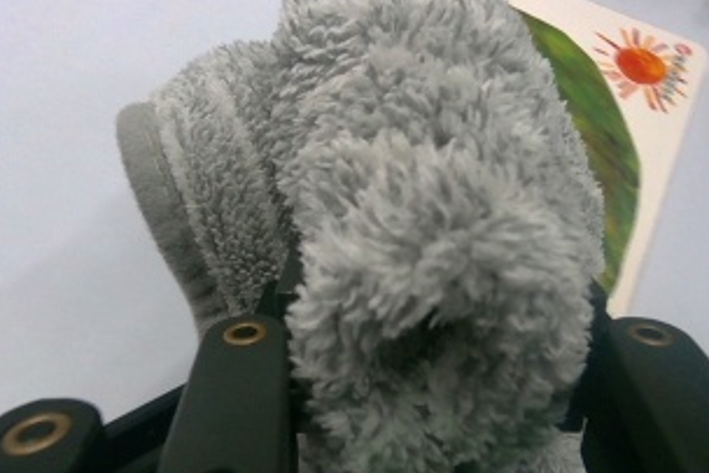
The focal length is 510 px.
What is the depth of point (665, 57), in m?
0.219
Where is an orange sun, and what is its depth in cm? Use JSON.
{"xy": [642, 68], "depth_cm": 21.4}
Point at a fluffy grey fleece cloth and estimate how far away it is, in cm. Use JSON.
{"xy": [402, 82], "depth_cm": 7.8}
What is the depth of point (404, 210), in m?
0.068
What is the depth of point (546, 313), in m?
0.067
